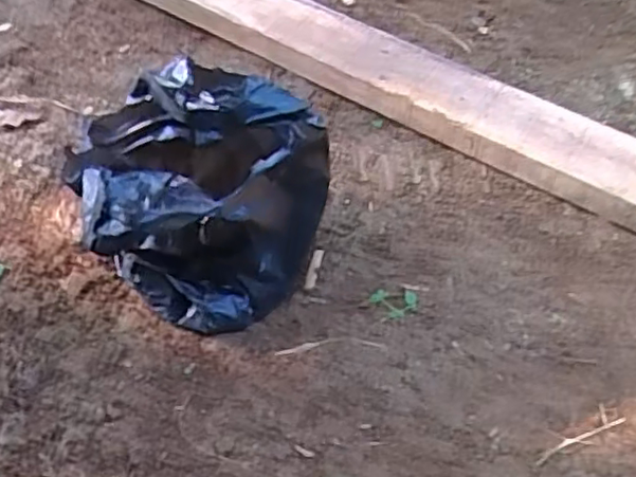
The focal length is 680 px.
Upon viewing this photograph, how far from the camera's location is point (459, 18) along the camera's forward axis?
0.820m

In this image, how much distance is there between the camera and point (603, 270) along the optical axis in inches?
22.87

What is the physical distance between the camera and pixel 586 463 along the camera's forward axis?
1.561 feet

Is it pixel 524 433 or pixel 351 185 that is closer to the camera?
pixel 524 433

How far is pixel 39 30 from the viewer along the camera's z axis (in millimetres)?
804

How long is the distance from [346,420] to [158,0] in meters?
0.551

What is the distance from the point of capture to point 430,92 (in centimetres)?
66.1

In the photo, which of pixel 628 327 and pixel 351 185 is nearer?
pixel 628 327

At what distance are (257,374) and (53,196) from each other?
0.261m

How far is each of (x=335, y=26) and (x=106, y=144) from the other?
29.5 centimetres

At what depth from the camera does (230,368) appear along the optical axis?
527 mm

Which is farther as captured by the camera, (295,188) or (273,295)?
(273,295)

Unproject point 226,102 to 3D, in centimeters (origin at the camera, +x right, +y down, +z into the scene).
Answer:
(-5.9, -8.8, 44.6)

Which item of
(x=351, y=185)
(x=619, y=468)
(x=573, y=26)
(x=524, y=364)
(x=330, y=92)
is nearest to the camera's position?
(x=619, y=468)

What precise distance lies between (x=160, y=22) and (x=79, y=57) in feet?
0.336

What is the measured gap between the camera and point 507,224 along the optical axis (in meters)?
0.613

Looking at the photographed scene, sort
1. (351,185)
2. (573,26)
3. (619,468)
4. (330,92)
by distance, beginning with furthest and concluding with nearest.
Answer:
(573,26) → (330,92) → (351,185) → (619,468)

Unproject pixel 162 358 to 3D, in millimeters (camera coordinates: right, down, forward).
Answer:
(-120, 93, 533)

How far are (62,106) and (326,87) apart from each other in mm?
266

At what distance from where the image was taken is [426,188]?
0.638 meters

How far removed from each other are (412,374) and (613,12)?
1.901ft

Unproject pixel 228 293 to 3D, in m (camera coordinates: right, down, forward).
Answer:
(-0.070, 0.043, 0.538)

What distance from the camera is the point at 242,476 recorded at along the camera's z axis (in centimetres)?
47.3
